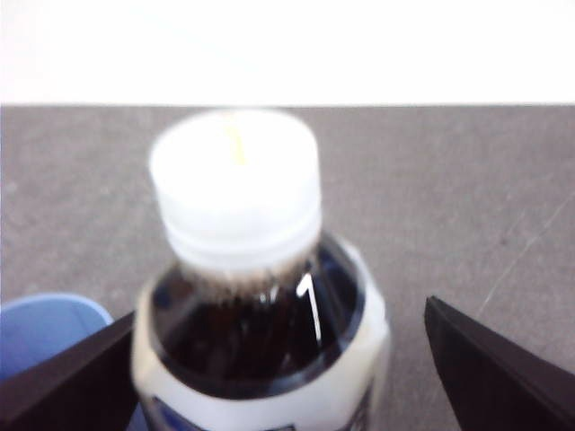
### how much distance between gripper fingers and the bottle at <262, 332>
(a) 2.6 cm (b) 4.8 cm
b

